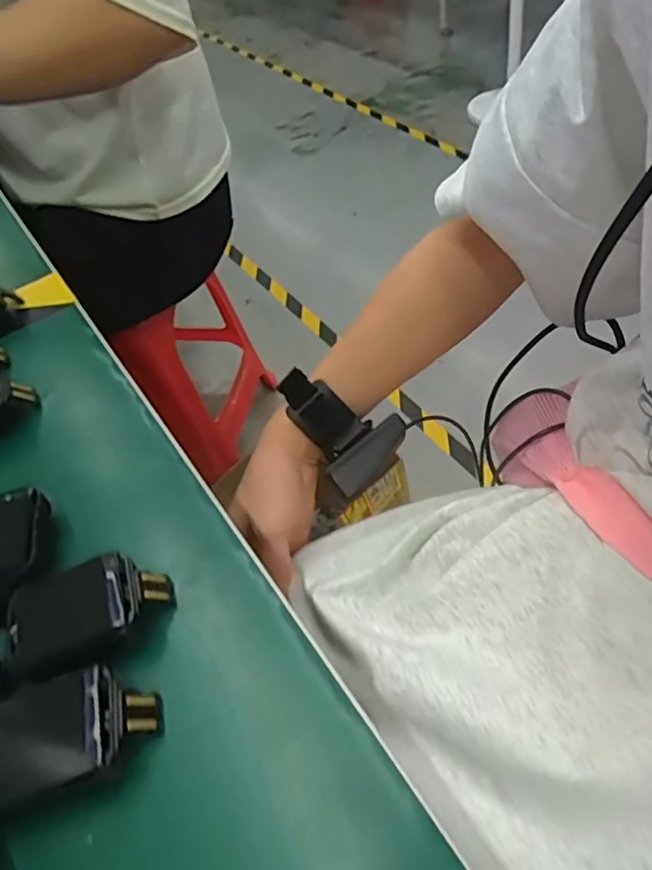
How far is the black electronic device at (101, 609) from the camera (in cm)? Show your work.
Edge pixels: (9, 643), (173, 582)
Actual size ≈ 5.9 cm
Size in the image = sqrt((173 - 9)^2 + (643 - 582)^2) = 175 px
Focal length ≈ 570 px
Depth = focal length * actual size / size in the image = 570 * 5.9 / 175 = 19.2 cm
